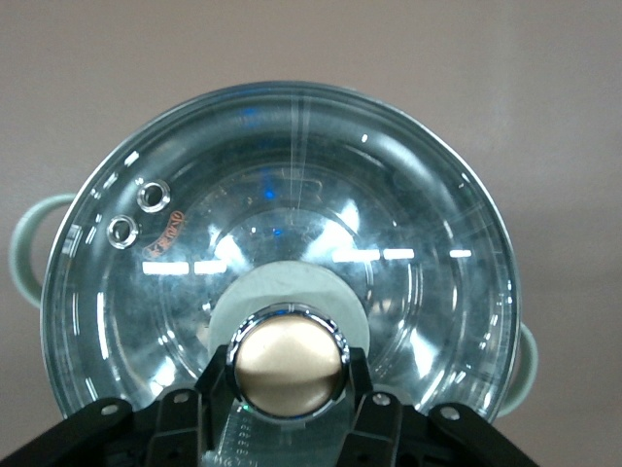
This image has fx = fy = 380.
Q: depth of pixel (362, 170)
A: ~18.5 cm
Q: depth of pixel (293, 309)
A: ~14.1 cm
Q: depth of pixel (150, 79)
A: ~31.0 cm
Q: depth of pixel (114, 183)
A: ~17.9 cm
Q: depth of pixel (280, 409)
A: ~13.6 cm
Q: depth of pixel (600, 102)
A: ~34.2 cm
